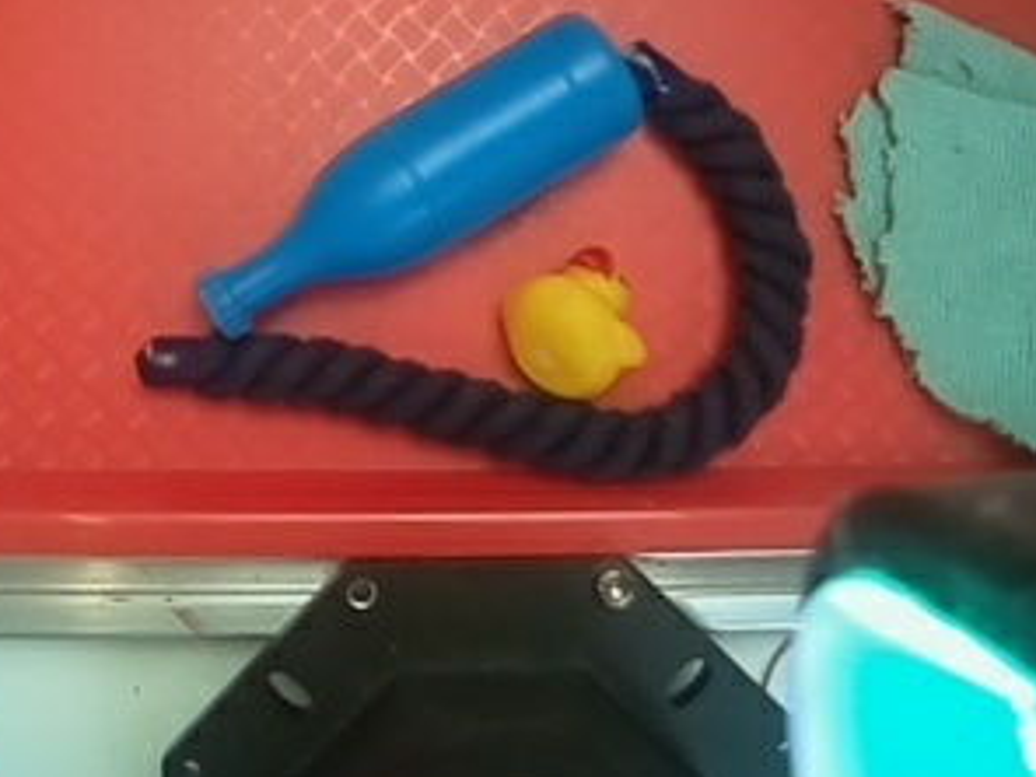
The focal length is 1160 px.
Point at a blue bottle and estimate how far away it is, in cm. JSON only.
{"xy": [453, 162], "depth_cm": 26.4}
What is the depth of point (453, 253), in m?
0.29
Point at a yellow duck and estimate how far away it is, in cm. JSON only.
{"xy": [568, 334], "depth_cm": 26.8}
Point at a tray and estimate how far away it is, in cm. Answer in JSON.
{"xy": [29, 169], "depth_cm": 28.9}
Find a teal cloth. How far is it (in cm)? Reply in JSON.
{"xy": [1030, 239], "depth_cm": 28.6}
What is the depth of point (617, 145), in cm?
27.3
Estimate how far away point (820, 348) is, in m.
0.29
